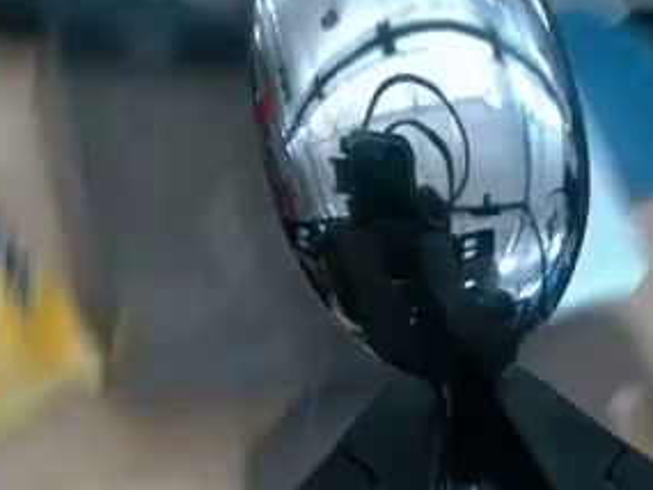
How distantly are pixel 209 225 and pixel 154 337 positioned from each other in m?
0.063

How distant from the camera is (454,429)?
95mm

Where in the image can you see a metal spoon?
[415, 115]

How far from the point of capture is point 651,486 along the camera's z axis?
6.3cm

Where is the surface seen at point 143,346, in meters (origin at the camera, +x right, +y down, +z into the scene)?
(-0.076, 0.043, 0.317)

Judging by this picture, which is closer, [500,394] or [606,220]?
[500,394]

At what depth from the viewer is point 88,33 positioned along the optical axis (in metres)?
0.352

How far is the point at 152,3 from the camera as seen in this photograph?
1.130 feet

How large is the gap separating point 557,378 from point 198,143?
0.224m

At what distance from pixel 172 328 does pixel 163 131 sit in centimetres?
10.0

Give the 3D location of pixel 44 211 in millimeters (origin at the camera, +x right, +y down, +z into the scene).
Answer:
(-117, -14, 319)

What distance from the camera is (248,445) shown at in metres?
0.319

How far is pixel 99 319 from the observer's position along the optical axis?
313 millimetres

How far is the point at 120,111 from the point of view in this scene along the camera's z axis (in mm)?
358

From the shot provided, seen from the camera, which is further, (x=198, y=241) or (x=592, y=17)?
(x=592, y=17)

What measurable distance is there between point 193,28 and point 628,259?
0.250 m

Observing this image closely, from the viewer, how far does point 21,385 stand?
262 millimetres

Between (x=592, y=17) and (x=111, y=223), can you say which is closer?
(x=111, y=223)
